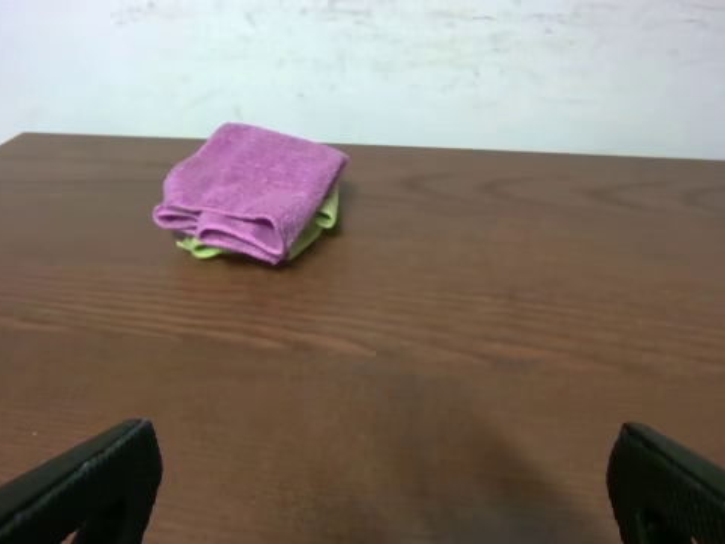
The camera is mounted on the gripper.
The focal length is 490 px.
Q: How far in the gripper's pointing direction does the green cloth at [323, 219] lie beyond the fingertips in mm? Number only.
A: 324
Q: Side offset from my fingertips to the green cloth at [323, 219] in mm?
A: 48 left
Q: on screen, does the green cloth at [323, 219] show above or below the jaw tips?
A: above
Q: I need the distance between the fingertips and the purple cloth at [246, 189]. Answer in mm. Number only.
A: 337
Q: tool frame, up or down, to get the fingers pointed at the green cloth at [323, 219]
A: down
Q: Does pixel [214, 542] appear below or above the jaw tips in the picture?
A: below
